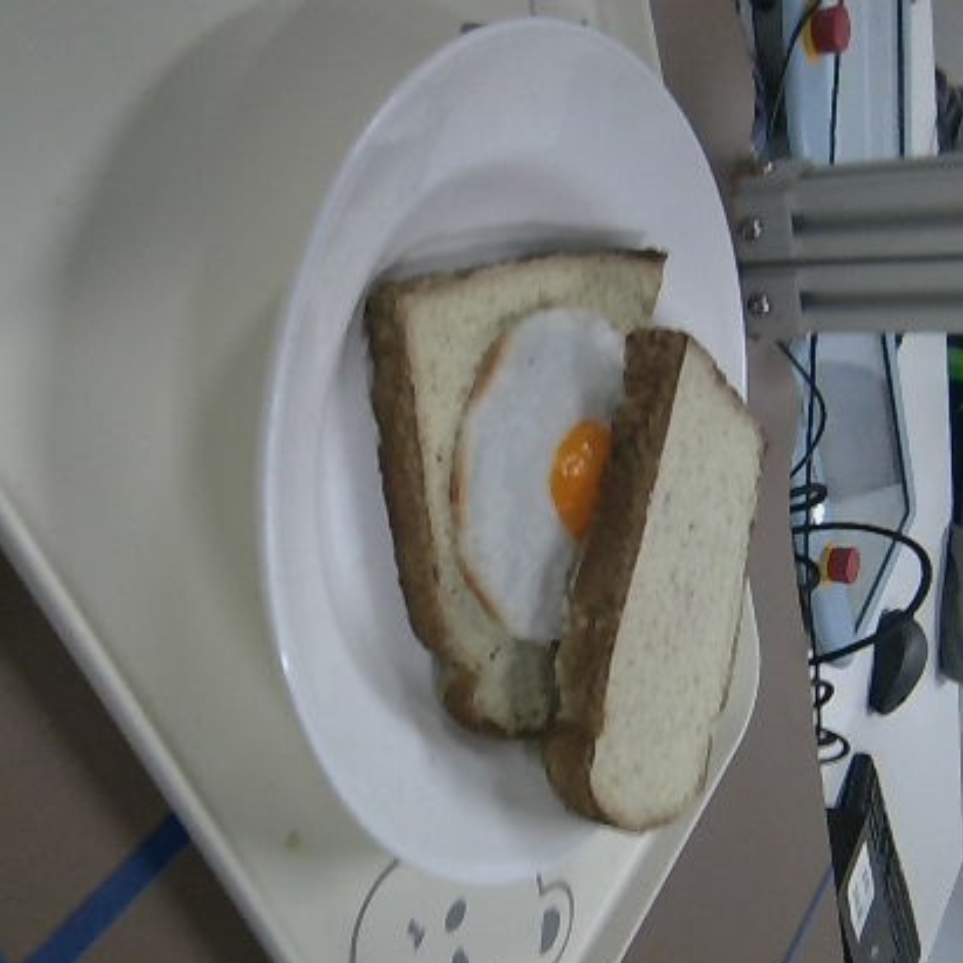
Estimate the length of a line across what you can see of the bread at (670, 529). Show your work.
Real size ~ 13.1 cm
Edges: (612, 823), (706, 354)
Size in pixels = sqrt((706 - 612)**2 + (823 - 354)**2) = 478 px
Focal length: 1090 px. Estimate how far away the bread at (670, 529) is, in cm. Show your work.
Distance from the camera = focal length * real size / size in pixels = 1090 * 13.1 / 478 = 29.9 cm
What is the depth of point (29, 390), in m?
0.210
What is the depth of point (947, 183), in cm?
41.0
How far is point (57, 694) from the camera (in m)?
0.227
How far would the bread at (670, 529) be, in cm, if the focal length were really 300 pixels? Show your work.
Distance from the camera = focal length * real size / size in pixels = 300 * 13.1 / 478 = 8.2 cm
